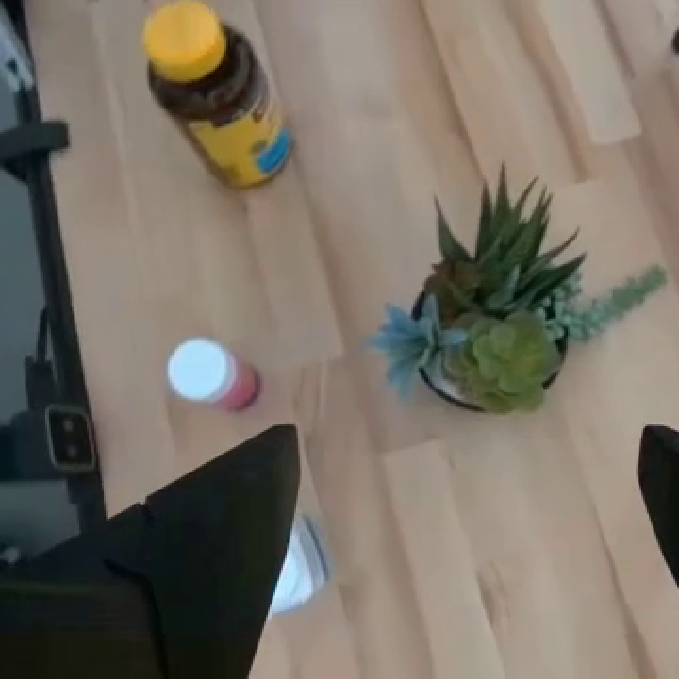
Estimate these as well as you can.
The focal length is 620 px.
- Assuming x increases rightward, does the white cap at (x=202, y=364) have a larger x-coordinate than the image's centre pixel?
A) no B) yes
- A)
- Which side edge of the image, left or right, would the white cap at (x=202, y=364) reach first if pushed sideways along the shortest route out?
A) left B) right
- A)
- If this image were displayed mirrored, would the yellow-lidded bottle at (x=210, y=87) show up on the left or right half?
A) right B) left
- A)
